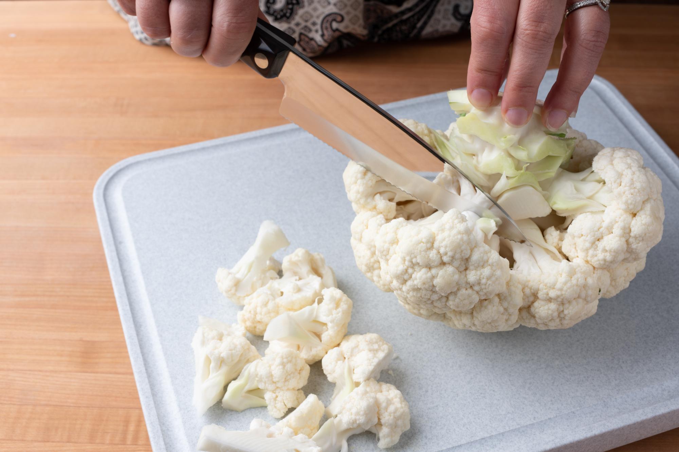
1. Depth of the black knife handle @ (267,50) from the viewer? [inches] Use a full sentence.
The depth of the black knife handle @ (267,50) is 18.5 in.
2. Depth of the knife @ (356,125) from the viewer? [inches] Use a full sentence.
The depth of the knife @ (356,125) is 19.3 in.
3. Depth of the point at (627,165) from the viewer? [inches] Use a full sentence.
The depth of the point at (627,165) is 19.0 in.
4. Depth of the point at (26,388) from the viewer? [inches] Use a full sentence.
The depth of the point at (26,388) is 20.2 in.
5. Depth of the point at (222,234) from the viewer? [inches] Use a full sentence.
The depth of the point at (222,234) is 22.6 in.
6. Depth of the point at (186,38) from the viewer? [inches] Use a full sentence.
The depth of the point at (186,38) is 18.2 in.
